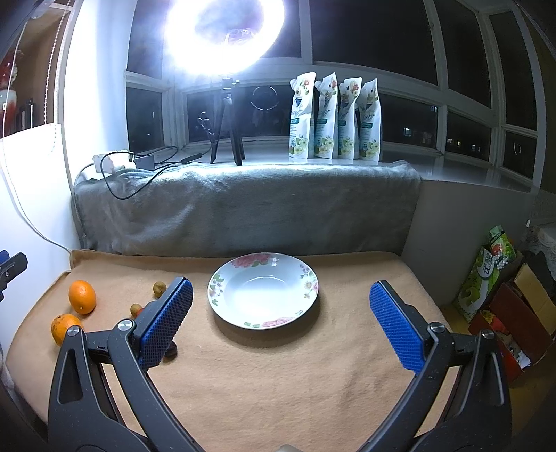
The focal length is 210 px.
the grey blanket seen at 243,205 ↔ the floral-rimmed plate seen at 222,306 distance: 7.0 in.
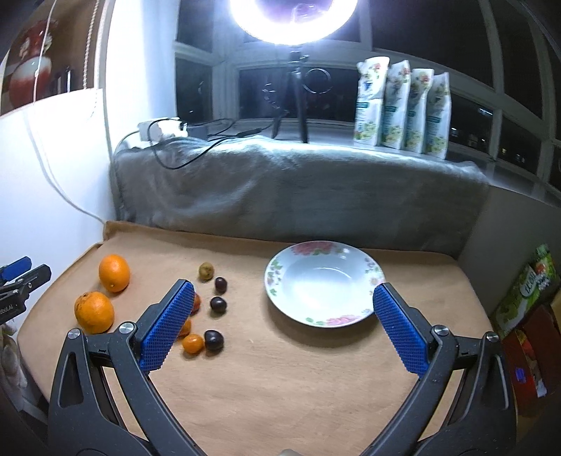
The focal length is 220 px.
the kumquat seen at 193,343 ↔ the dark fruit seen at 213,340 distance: 1.1 in.
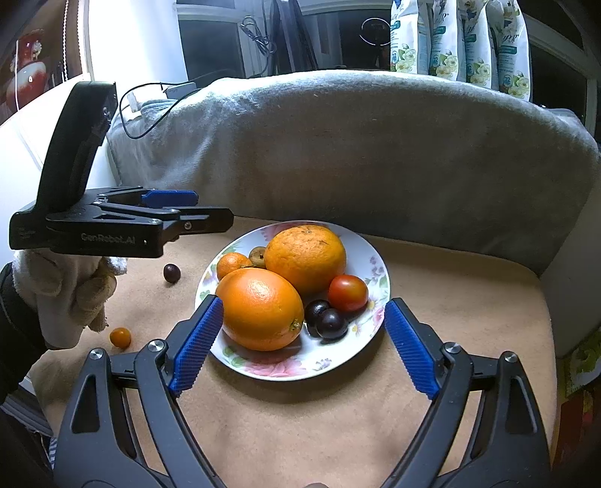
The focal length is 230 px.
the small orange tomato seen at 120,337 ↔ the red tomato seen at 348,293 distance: 9.7 in.
